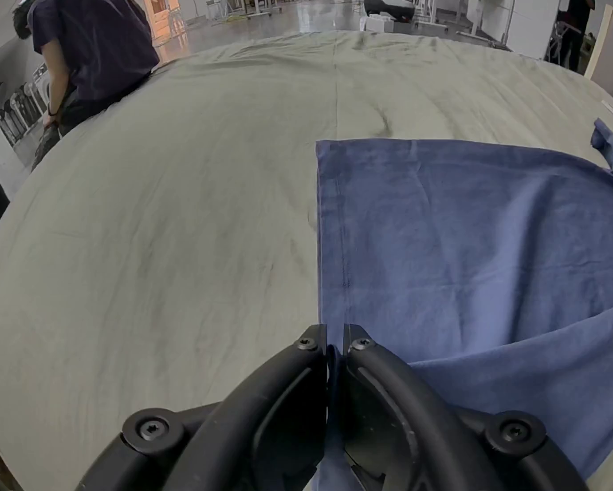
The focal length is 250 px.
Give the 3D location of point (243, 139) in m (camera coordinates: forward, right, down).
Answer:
(0.319, -0.089, -0.142)

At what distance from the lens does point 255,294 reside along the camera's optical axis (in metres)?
0.20

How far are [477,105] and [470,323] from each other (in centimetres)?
36.9

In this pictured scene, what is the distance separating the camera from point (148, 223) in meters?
0.26

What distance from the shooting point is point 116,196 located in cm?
30.6

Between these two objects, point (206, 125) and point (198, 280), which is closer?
point (198, 280)

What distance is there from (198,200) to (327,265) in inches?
6.65

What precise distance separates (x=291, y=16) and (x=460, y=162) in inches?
183.52

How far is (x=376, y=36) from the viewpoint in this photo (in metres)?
0.55

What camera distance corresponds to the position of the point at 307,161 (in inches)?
10.87

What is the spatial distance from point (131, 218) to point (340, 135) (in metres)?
0.29

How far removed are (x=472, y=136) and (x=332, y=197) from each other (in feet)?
0.74

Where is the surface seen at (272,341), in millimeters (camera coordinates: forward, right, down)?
(183, -26, 73)

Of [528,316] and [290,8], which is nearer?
[528,316]

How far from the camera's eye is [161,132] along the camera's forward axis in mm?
379

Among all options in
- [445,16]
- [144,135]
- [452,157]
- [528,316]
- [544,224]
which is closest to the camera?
[528,316]

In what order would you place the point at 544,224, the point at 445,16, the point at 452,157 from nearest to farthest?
the point at 544,224 → the point at 452,157 → the point at 445,16

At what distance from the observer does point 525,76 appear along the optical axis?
1.287ft

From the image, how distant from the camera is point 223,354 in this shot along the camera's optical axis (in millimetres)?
181

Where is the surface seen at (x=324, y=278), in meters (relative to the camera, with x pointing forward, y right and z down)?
(0.197, 0.014, 0.026)

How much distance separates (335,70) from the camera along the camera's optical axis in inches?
16.12

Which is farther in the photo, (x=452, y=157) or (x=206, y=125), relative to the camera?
(x=206, y=125)

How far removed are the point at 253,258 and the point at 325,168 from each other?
11.8 cm
